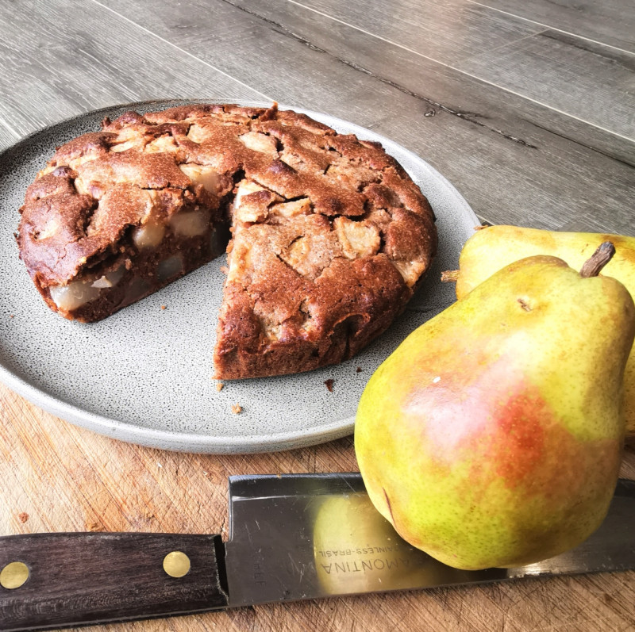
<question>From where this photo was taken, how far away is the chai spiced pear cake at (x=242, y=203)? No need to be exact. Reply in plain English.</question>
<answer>It's 43 centimeters away.</answer>
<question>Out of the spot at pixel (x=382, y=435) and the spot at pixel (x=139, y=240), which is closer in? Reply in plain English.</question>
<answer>The spot at pixel (x=382, y=435) is nearer the lens.</answer>
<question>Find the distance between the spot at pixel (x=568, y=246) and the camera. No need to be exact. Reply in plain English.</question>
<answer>Maybe 36 centimeters.</answer>
